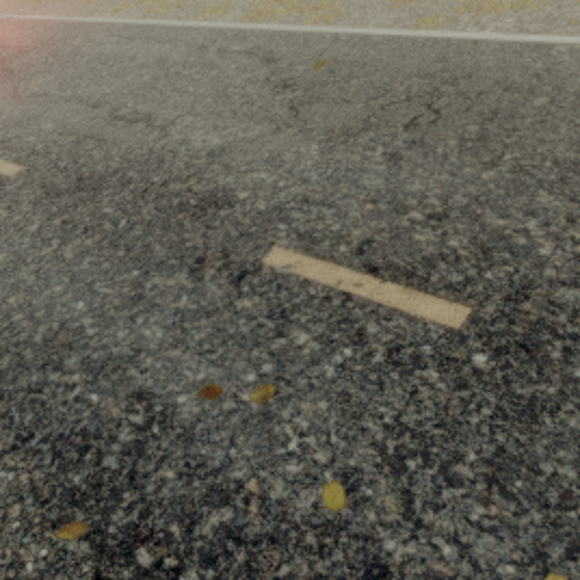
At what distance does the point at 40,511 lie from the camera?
157 inches

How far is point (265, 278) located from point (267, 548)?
5.96 ft

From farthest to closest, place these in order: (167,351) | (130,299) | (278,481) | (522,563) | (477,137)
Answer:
(477,137) > (130,299) > (167,351) > (278,481) > (522,563)

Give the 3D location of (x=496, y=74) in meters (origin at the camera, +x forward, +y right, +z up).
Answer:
(6.04, 1.86, 1.96)

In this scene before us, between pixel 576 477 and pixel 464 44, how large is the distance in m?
4.75

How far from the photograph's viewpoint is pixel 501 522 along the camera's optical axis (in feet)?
10.7

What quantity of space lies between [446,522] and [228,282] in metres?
2.17

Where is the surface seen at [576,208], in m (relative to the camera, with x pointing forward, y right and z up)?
(4.48, 1.84, 0.55)

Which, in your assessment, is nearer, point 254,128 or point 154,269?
point 154,269

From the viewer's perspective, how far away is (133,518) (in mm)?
3784

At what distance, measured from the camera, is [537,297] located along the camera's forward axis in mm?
4049

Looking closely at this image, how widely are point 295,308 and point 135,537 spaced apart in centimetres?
158

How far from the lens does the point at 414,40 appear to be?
707cm

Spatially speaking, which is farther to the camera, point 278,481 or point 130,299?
point 130,299

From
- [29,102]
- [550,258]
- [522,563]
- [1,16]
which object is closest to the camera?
[522,563]

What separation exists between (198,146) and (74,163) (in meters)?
1.36

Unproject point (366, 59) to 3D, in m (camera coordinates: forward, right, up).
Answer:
(6.95, 0.80, 2.43)

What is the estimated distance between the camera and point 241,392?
13.6ft

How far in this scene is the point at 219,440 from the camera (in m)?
3.95

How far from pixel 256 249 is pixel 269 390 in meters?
1.28

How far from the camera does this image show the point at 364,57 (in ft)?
23.0

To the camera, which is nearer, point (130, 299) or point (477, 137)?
point (130, 299)

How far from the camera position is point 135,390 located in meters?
4.38
